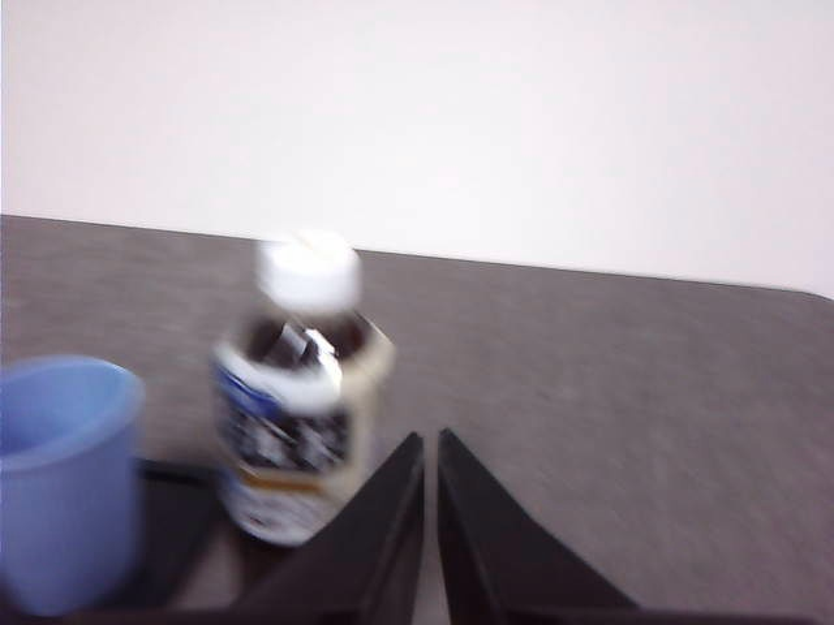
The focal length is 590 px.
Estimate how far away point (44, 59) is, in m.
0.687
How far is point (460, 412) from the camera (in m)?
0.461
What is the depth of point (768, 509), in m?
0.391
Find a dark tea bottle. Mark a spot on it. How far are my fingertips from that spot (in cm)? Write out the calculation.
Where the fingertips would meet: pixel (431, 451), depth ≈ 12.3 cm
Dark tea bottle: pixel (297, 392), depth ≈ 19.3 cm
Forward = object depth − fingertip depth = 19.3 − 12.3 = 7.0 cm
Right of the fingertips ≈ -4.3 cm
Down from the fingertips ≈ -0.3 cm
Total distance = √(forward² + right² + down²) = √(7.0² + (-4.3)² + (-0.3)²) = 8.2 cm
